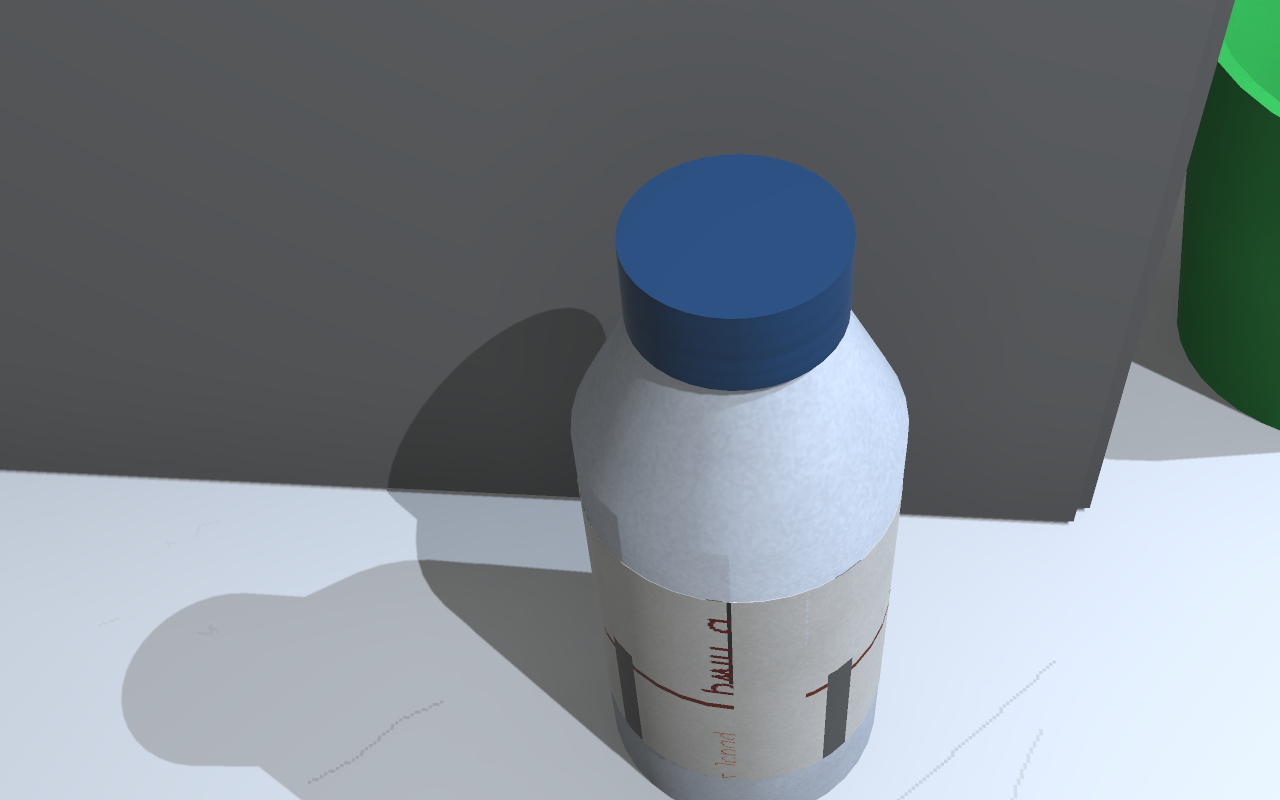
Find the distance between the surface at [1203, 337] and the camera. Use cm. No need to be exact. Answer in JSON.
Answer:
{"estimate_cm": 30}
In the actual world, the surface at [801, 53] is how far from the bottle at [740, 484]? Use cm. No need to be exact. Answer in JSON.
Answer:
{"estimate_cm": 7}
the camera and the bottle at [740, 484] less than 10 cm apart? Answer in JSON.
Answer:
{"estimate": false}
distance camera the surface at [801, 53]
Use cm. No need to be exact. Answer in JSON.
Answer:
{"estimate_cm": 21}
Is the surface at [140, 349] less than 20 cm from the camera? Answer in JSON.
Answer:
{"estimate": false}
how far away is the surface at [318, 210] from the camera in this shot
Use cm. No need to be exact. Answer in JSON.
Answer:
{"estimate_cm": 25}
Distance of the surface at [753, 185] from the lens? Use cm. No need to be exact. Answer in JSON.
Answer:
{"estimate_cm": 19}
does the surface at [1201, 153] exceed 10 cm in distance from the camera
Answer in JSON.
Answer:
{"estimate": true}
